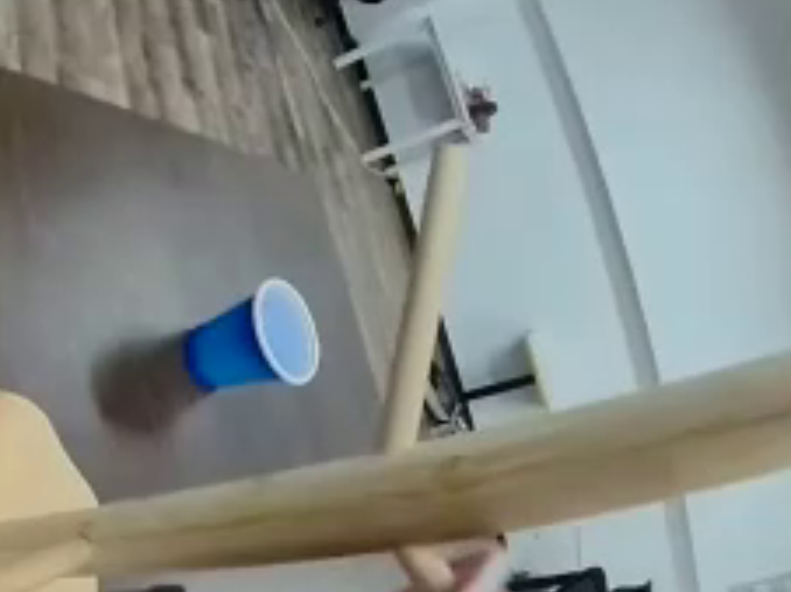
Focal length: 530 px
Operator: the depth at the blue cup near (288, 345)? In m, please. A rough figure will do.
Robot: 0.37
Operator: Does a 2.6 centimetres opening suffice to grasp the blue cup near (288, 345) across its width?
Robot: nope
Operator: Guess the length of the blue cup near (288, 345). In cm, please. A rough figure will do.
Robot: 9
